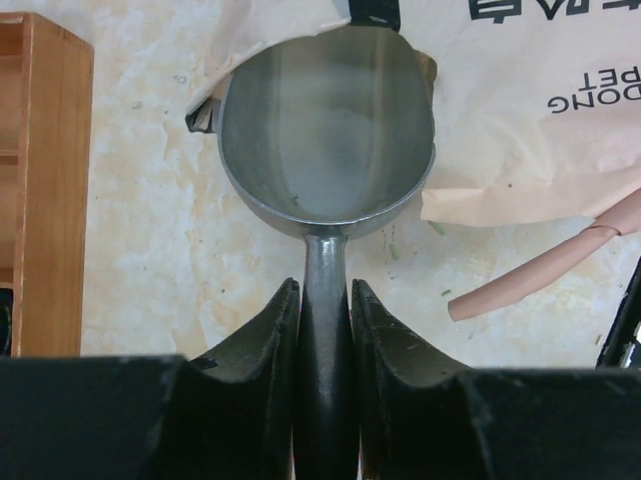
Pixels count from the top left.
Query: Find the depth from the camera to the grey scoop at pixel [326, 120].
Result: 0.17 meters.
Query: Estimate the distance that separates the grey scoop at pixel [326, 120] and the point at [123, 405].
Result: 0.16 meters.
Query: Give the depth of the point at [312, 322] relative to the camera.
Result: 0.12 meters.
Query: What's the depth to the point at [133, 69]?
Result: 0.28 meters.
